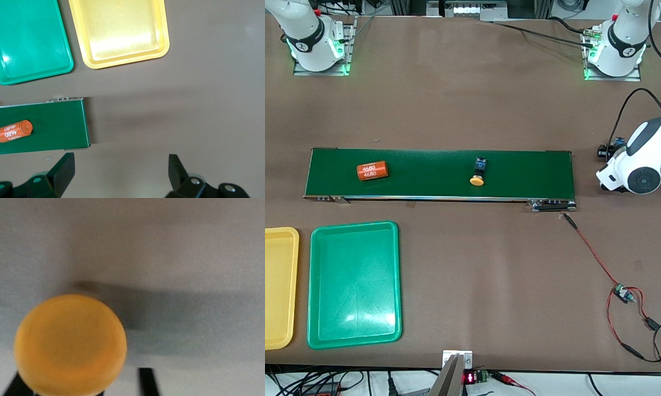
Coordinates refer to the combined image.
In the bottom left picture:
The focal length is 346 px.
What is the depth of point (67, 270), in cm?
13.0
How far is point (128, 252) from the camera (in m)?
0.118
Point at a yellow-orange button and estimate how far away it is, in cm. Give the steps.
Pixel: (70, 346)
Edges: (30, 388), (109, 309)
Size in the image = √((109 - 30)² + (388 - 309)²) = 112 px
Physical size ≈ 3.6 cm
Depth = focal length · physical size / size in the image = 346 · 3.6 / 112 = 11.1 cm
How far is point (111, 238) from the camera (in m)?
0.115
